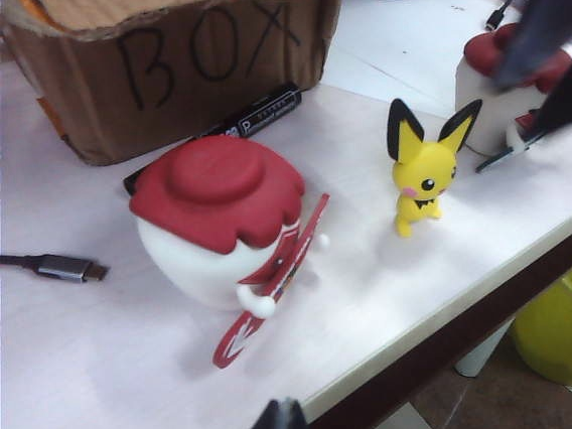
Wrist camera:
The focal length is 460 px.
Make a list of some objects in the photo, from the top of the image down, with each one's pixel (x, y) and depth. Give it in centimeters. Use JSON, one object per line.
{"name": "black marker pen", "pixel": [245, 123], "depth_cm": 29.6}
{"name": "yellow Pichu figurine", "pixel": [422, 171], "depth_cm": 22.3}
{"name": "red and white figurine", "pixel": [219, 216], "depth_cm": 16.2}

